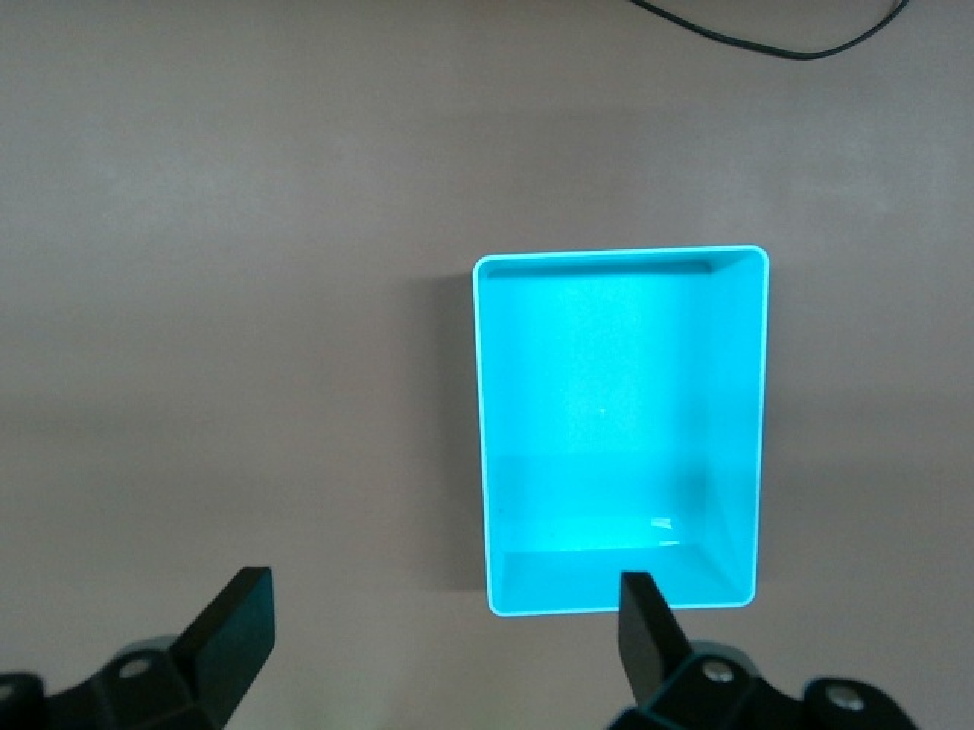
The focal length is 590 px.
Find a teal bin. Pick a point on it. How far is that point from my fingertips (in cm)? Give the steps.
Where the fingertips would meet: at (451, 581), depth ≈ 16.4 cm
Teal bin: at (620, 358), depth ≈ 59.1 cm
Ahead = object depth - fingertip depth = 59.1 - 16.4 = 42.7 cm
Right of the fingertips ≈ 14.0 cm
Down from the fingertips ≈ -6.9 cm
Straight-line distance = √(ahead² + right² + down²) = √(42.7² + 14.0² + (-6.9)²) = 45.5 cm
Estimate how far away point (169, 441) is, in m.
0.606
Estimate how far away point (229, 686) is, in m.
0.124
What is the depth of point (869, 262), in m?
0.571
